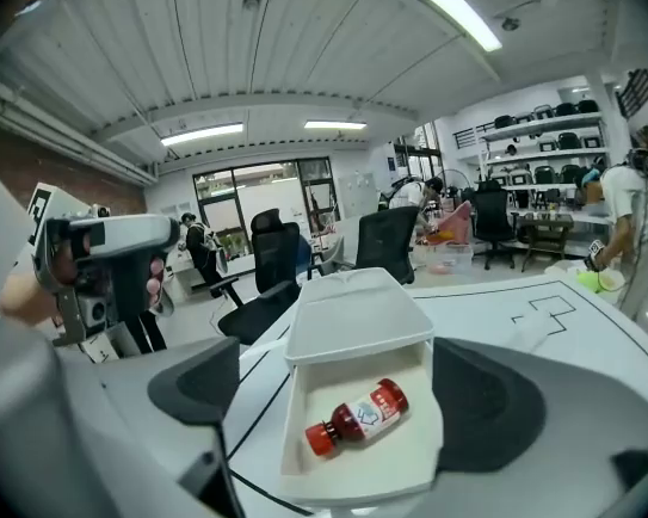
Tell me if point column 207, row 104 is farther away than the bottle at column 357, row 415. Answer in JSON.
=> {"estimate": true}
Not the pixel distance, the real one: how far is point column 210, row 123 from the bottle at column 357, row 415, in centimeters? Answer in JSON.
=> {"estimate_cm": 363.5}
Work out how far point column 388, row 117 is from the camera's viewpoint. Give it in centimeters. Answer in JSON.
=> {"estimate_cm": 289.6}
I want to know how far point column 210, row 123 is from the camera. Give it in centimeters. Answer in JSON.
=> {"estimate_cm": 220.6}
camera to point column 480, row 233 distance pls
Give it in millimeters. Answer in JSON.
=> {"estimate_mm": 1925}
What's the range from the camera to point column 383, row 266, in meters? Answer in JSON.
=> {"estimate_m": 1.217}
